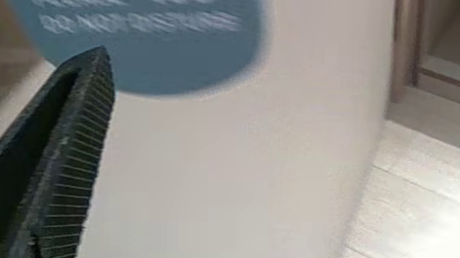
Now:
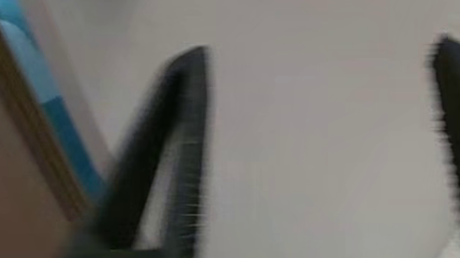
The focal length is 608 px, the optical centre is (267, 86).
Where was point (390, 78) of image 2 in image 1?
[289, 121]
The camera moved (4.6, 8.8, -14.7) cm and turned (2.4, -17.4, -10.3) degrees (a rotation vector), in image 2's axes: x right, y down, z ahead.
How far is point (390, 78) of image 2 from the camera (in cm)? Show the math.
Match in image 1: (289, 121)
Lens distortion: small
With the camera's turn undone = (289, 121) rotated by (-2.4, 17.4, 10.3) degrees = (472, 170)
Shift in y = 170 − 78 = 92 px
Pixels from centre = 170 − 86 = 84 px
Depth = (focal length × move down − pixels from centre × move ahead) ÷ shift = (608 × 8.8 − 84 × (-14.7)) ÷ 92 = (5350.4 − (-1234.8)) ÷ 92 = 6585.2 ÷ 92 = 71.6 cm
